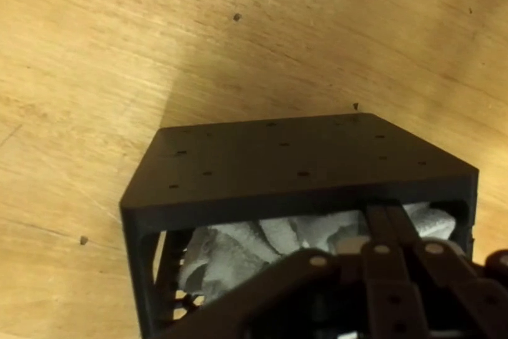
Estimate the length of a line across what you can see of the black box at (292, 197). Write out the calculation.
Actual span ≈ 13.4 cm
Edges: (125, 241), (454, 156)
Apparent span = √((454 - 125)² + (241 - 156)²) = 340 px
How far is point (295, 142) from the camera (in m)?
0.229
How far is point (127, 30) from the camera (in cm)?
26.3
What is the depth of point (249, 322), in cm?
9.6
